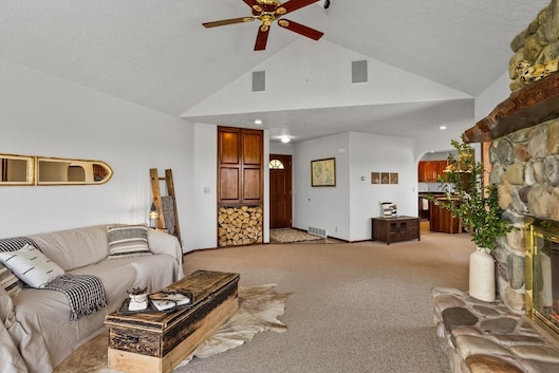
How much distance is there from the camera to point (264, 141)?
266 inches

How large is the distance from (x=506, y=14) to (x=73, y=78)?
435 centimetres

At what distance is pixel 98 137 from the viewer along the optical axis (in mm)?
4067

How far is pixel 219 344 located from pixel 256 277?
72.1 inches

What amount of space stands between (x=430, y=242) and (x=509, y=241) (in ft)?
16.0

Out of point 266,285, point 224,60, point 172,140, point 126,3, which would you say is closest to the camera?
point 126,3

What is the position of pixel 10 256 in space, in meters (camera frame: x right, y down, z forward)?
(-2.16, 0.56, 2.57)

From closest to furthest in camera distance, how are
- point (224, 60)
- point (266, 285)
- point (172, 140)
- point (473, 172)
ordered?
point (473, 172) < point (266, 285) < point (224, 60) < point (172, 140)

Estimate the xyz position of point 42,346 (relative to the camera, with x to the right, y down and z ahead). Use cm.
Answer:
(-156, 106, 209)

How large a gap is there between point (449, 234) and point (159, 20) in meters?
7.76

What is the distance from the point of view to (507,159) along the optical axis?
2.24 m

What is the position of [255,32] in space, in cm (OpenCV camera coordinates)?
(-32, -204, 432)

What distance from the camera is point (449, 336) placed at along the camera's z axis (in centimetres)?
198

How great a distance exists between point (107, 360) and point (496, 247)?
9.77 feet

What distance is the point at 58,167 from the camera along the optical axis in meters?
3.56

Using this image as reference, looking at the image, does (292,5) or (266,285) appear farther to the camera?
(266,285)

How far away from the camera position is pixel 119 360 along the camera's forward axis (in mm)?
2104

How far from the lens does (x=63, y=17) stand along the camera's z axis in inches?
115

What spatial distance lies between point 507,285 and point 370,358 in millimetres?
1084

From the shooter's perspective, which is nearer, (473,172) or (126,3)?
(473,172)

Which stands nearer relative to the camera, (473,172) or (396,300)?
(473,172)

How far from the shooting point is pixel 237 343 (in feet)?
8.04

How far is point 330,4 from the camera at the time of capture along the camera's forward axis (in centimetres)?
379
